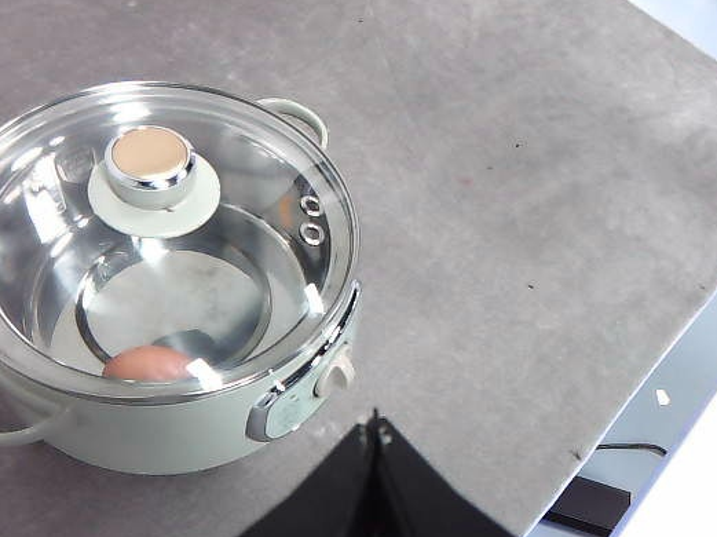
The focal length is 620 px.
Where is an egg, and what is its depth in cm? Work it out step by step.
Position in the image: (150, 361)
Opposite edges: (108, 360), (187, 365)
Size in the image = sqrt((187 - 108)^2 + (365 - 360)^2) = 79 px
True size ≈ 4.2 cm
Depth = focal length * true size / size in the image = 620 * 4.2 / 79 = 33.0 cm
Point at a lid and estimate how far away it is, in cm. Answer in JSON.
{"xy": [86, 267], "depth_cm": 43.4}
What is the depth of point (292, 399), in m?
0.386
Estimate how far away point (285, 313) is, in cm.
46.2
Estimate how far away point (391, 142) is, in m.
0.651
